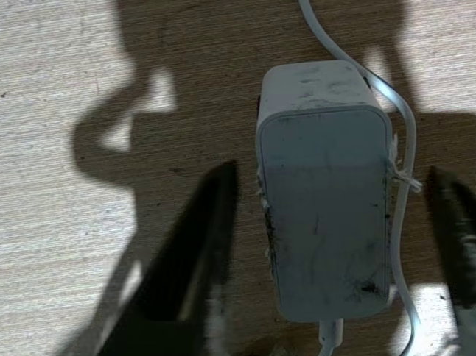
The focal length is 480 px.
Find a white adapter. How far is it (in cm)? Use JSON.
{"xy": [323, 126], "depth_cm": 10.7}
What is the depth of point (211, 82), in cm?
15.4
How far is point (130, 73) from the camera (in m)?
0.15
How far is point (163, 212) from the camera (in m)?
0.16
